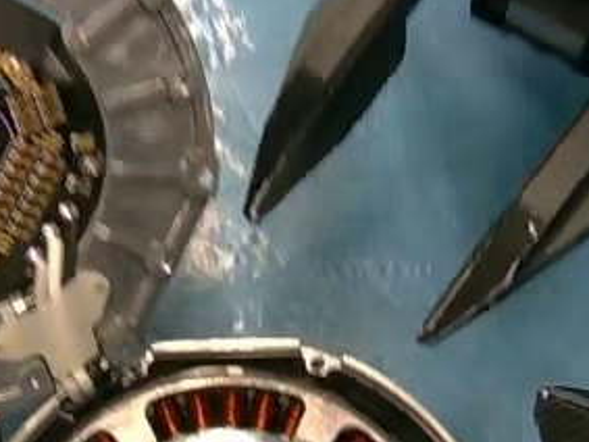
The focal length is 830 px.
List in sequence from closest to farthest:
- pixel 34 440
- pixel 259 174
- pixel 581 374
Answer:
1. pixel 34 440
2. pixel 259 174
3. pixel 581 374

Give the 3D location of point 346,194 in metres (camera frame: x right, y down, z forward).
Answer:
(0.013, -0.006, 0.222)

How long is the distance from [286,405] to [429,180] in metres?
0.093

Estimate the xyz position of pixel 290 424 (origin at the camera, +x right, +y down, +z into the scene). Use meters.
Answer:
(-0.001, 0.038, 0.150)

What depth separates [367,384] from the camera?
0.151 m

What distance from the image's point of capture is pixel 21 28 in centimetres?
13.8

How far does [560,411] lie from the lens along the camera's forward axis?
104 mm

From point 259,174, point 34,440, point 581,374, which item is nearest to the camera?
point 34,440

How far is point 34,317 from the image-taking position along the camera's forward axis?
0.136 meters

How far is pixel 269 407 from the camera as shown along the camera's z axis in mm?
150

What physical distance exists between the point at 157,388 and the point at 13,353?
0.087ft

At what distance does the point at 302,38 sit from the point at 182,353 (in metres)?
0.068

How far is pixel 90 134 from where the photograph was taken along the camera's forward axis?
0.144 m

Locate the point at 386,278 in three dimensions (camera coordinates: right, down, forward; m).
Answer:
(0.023, 0.015, 0.211)

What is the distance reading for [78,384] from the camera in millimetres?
137

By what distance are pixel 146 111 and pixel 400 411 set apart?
71mm

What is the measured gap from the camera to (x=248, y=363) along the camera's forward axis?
15.1 centimetres

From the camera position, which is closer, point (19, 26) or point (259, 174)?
point (19, 26)

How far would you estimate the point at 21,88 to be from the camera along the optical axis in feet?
0.459

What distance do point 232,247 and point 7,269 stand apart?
0.263 feet

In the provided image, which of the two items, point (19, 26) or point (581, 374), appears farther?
point (581, 374)

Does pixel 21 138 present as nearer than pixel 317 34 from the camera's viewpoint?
Yes

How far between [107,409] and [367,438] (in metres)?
0.048
